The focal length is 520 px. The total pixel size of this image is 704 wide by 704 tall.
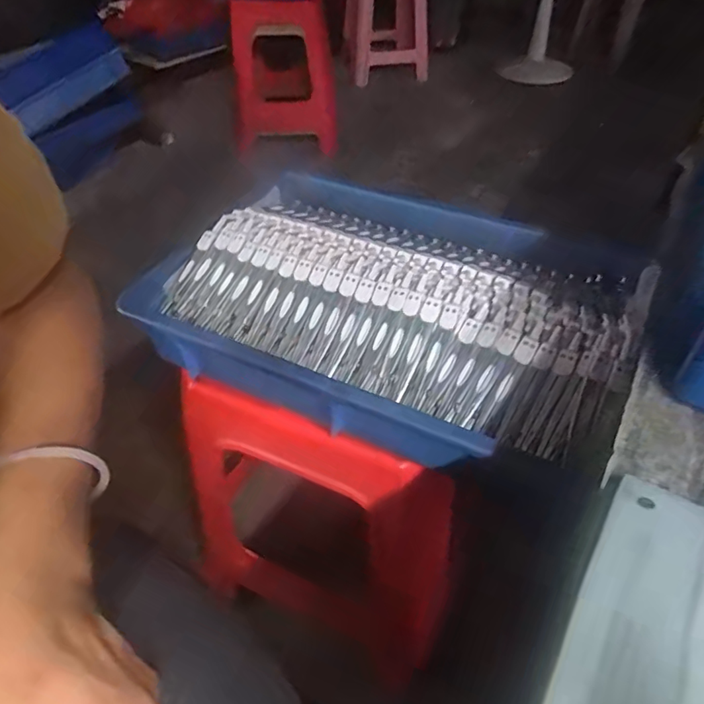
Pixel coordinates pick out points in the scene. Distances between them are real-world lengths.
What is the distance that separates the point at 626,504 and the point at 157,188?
1.950 m

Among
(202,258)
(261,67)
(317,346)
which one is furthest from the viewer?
(261,67)

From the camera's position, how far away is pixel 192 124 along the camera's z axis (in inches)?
71.74

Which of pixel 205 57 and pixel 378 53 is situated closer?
pixel 205 57

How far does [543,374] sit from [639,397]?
0.496 feet

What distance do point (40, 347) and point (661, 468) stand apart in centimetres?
34.2

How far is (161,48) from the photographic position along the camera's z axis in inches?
70.58

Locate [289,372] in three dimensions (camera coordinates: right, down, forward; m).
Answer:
(-0.048, 0.016, 0.401)

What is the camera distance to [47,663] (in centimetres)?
21.7

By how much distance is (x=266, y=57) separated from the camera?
1.630 meters

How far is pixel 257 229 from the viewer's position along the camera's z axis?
1.728 feet

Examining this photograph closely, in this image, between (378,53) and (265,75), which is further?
(378,53)

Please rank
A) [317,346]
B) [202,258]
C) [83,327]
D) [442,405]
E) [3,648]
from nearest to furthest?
[3,648]
[83,327]
[442,405]
[317,346]
[202,258]

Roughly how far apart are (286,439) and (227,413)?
6.4 centimetres

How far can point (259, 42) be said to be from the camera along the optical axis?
161.6cm

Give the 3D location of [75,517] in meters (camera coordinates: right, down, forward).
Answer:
(-0.144, 0.086, 0.271)

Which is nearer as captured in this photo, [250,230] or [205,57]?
[250,230]

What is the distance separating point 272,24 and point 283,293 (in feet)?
4.704

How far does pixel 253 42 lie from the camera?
161.5 centimetres

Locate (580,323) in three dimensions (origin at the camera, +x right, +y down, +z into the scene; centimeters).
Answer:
(19.2, -2.4, 43.7)

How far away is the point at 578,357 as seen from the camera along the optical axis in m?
0.407

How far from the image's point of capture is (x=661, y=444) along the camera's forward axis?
0.241 meters

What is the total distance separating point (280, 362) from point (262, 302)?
9.3 cm
